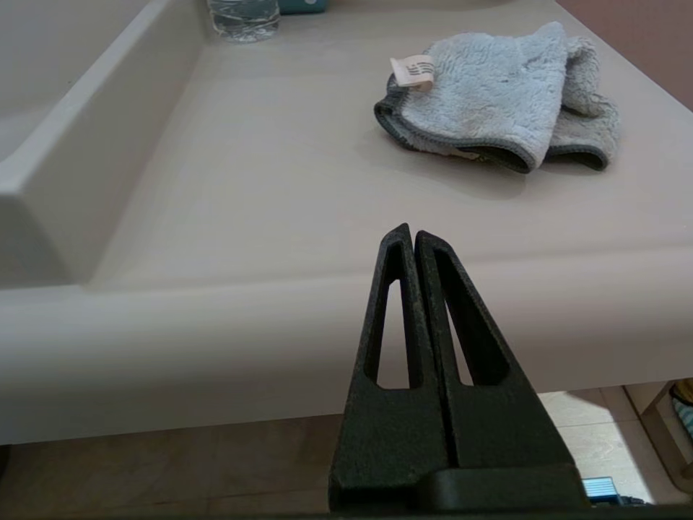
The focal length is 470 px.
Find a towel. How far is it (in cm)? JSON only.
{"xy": [512, 110], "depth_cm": 25.7}
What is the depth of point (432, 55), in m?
0.28
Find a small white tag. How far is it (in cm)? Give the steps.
Location: (412, 69)
Edge pixels: (393, 73), (433, 73)
Apparent size = 433 - 393 = 40 px
Physical size ≈ 2.3 cm
Depth = focal length * physical size / apparent size = 470 * 2.3 / 40 = 27.0 cm
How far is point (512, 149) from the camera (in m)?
0.25
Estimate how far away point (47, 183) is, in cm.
19.7
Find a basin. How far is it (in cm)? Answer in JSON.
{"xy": [53, 78], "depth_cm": 42.7}
